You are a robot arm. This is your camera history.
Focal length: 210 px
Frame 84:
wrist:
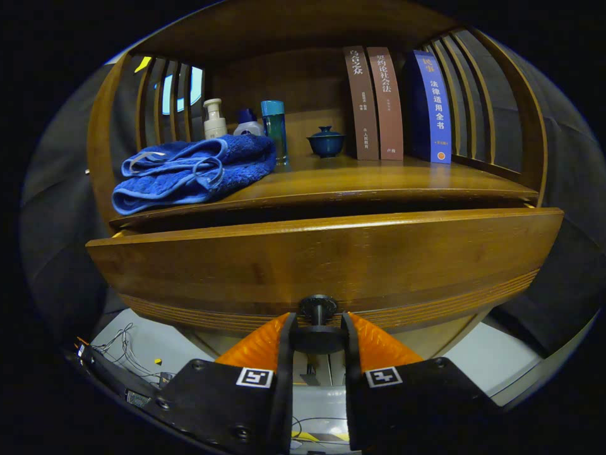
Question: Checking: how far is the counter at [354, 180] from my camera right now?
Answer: 176 mm

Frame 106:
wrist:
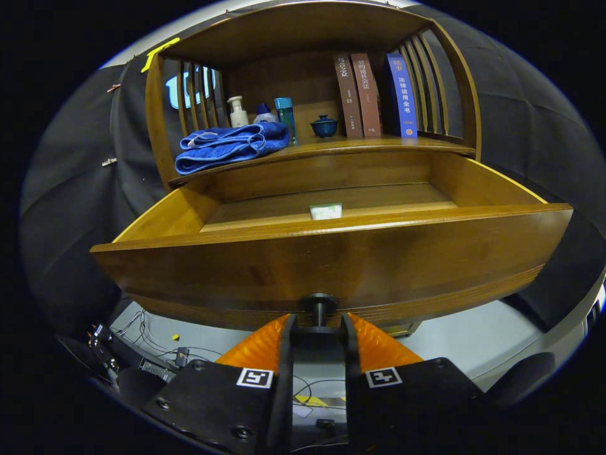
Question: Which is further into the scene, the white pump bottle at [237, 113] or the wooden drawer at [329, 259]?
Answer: the white pump bottle

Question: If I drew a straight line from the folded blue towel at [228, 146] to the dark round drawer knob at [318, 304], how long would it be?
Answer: 283 mm

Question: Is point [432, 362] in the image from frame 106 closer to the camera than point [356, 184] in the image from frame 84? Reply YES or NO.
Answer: YES

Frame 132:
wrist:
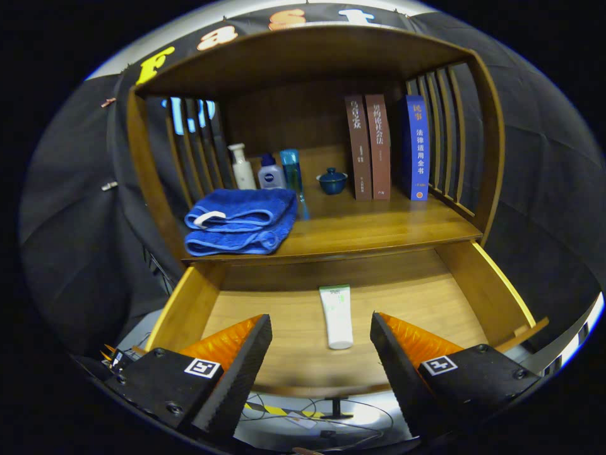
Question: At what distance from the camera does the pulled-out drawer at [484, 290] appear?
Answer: 213 mm

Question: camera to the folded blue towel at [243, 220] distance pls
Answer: 323 mm

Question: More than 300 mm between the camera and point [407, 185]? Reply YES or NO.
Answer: YES

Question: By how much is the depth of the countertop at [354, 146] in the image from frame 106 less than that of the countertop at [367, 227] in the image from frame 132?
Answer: 72 mm

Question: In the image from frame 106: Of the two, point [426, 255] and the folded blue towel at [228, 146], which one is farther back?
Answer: the folded blue towel at [228, 146]

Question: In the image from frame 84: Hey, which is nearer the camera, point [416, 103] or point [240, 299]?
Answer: point [240, 299]

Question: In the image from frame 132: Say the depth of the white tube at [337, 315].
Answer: 298 mm

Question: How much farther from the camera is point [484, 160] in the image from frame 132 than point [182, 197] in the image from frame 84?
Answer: 37 mm

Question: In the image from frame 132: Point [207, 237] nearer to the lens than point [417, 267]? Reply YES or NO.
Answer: YES

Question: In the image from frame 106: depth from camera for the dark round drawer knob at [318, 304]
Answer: 134 mm

